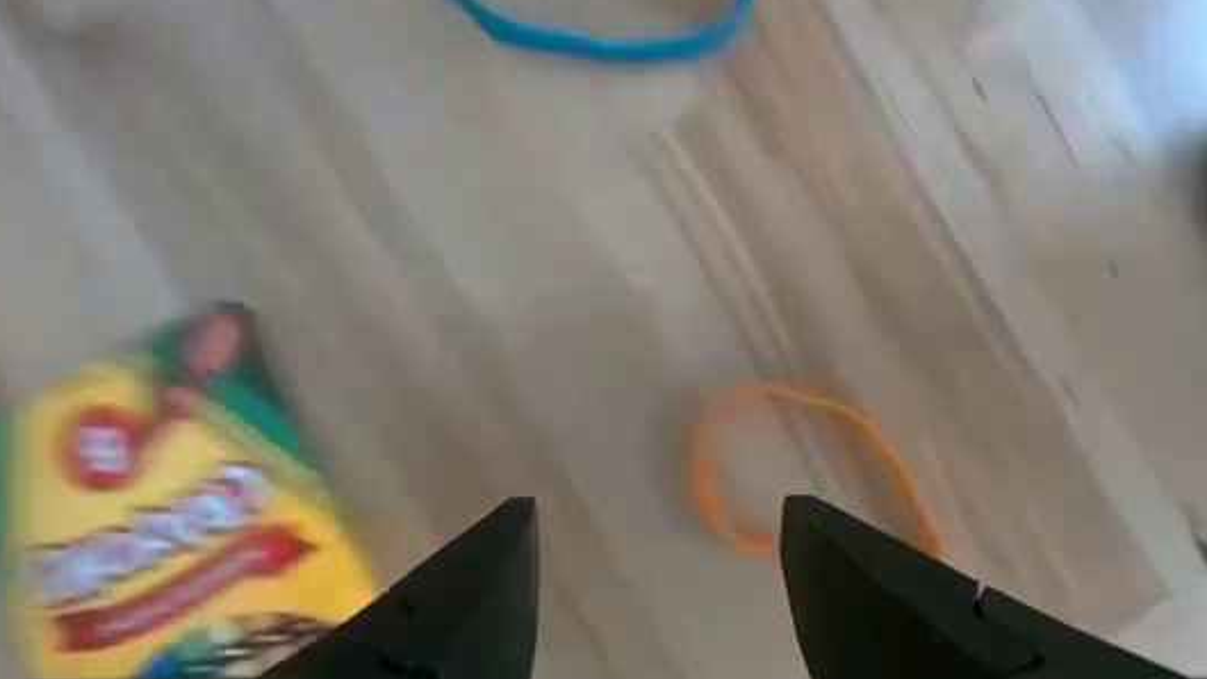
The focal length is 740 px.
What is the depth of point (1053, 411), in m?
0.195
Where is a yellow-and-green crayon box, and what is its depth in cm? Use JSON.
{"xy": [167, 552], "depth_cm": 15.8}
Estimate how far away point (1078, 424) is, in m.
0.196
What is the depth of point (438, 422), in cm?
17.7
